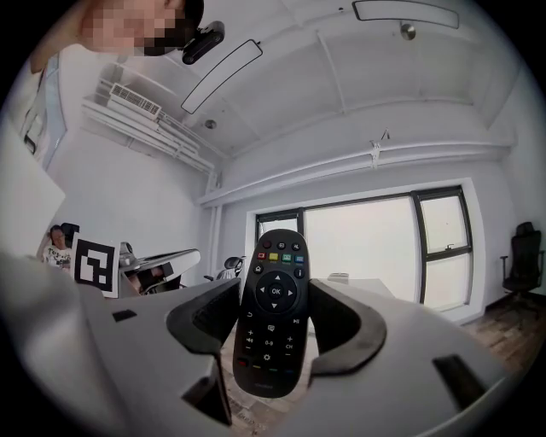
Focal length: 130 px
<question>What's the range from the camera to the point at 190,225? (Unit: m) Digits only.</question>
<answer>2.30</answer>
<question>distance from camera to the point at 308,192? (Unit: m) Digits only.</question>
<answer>1.73</answer>
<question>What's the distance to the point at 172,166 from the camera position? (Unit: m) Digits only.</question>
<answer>2.03</answer>
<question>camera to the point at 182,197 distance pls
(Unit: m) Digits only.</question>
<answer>2.20</answer>
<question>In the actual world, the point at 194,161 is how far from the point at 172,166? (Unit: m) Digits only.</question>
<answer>0.46</answer>
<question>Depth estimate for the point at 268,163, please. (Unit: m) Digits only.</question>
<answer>2.07</answer>
